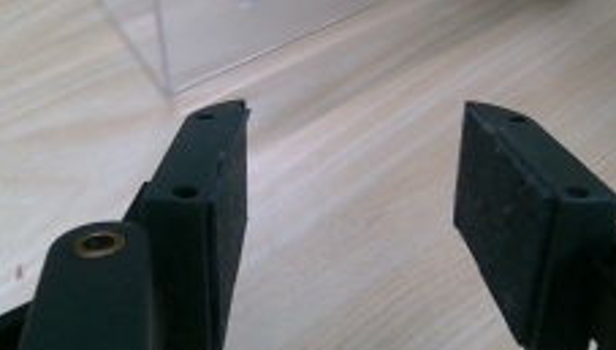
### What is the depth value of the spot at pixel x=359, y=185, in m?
0.179m.

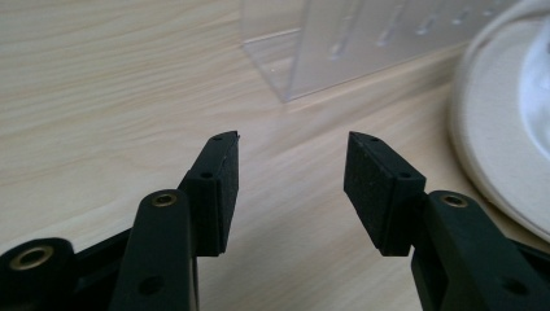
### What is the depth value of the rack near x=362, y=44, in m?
0.171m.

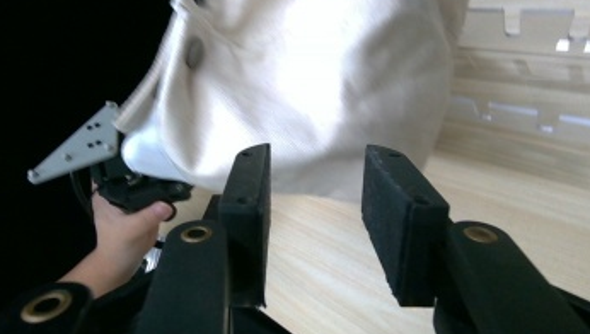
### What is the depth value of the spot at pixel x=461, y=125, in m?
0.310m.

